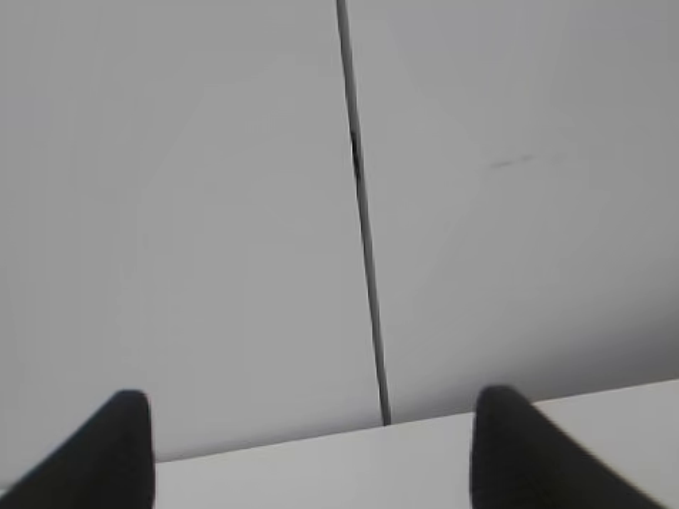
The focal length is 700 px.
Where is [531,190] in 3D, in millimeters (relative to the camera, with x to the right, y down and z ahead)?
(167, -56, 625)

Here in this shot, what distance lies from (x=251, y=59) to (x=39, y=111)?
0.549 ft

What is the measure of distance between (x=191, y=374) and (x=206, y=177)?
18.9 centimetres

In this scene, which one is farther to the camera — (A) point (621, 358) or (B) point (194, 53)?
(A) point (621, 358)

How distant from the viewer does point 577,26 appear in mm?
569

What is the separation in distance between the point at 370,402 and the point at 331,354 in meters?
0.069

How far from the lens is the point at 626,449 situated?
59.7cm

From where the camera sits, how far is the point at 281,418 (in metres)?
0.676

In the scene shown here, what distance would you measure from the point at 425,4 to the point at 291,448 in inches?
15.64

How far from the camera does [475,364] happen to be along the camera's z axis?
27.24 inches

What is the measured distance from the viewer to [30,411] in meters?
0.623

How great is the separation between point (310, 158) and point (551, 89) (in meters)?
0.206

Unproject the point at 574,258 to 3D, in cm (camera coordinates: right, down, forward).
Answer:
(21.5, 0.4, 66.2)

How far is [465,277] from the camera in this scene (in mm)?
650

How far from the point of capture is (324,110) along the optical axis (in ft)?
1.840

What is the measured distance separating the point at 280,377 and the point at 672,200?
0.390 metres

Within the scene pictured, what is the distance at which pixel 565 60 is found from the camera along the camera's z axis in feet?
1.901

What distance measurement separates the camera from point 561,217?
64.2 centimetres

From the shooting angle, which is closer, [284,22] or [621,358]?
[284,22]

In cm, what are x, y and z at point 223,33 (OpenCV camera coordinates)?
(-8.8, -16.7, 52.1)
